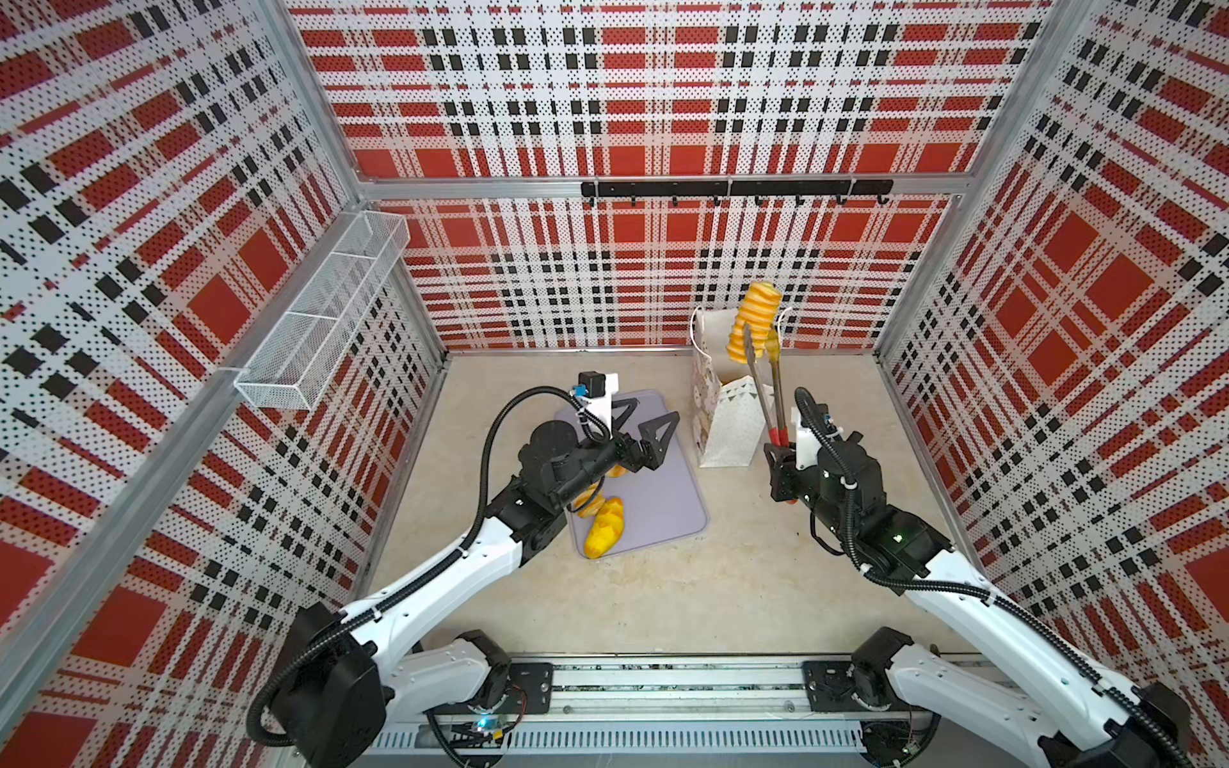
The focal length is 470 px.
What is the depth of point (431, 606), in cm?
45.6
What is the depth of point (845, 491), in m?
0.54
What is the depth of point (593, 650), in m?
0.79
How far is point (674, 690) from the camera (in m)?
0.76
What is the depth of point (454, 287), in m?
1.12
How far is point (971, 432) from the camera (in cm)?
95.5
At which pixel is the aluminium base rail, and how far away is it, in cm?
(605, 712), 74.1 cm
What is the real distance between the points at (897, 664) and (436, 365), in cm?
117.9
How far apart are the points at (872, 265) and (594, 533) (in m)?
0.86
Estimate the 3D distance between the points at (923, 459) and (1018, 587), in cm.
31.7
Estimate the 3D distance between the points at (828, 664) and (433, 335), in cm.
112.1
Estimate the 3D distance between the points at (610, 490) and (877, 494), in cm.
54.5
